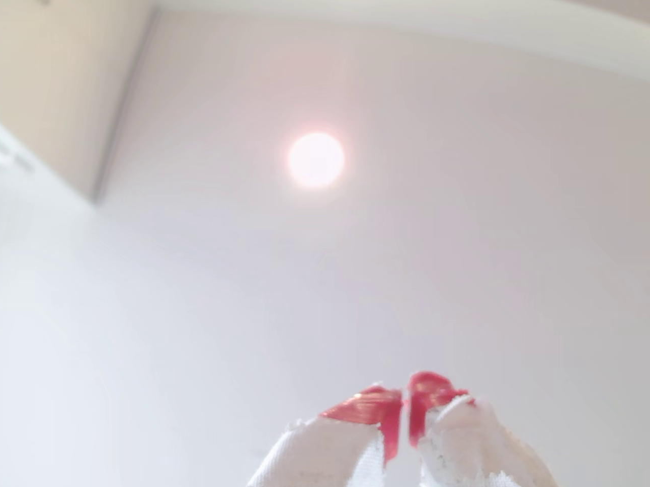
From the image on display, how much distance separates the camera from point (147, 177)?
3.952 feet

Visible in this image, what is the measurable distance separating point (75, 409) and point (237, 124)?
2.177 ft

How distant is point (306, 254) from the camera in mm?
1163

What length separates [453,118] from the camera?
1.209m

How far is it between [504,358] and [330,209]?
43.3cm

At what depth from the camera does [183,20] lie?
4.185 ft

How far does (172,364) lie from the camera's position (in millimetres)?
1131

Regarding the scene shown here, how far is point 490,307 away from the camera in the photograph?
1.133 m

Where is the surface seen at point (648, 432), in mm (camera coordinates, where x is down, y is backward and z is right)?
(383, -1073, 657)

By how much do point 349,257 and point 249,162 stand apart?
0.883 feet

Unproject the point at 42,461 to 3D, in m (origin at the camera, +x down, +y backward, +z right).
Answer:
(0.448, -1.099, -0.595)

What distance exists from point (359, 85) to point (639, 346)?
779 millimetres

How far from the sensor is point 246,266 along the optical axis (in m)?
1.163

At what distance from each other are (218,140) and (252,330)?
1.247 feet

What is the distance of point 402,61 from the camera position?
1.237 metres

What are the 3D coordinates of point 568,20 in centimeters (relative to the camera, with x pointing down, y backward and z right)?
(-45.5, -109.4, 48.2)

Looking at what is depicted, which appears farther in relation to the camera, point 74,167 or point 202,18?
point 202,18

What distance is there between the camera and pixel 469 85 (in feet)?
4.012

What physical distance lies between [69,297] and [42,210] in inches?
7.99
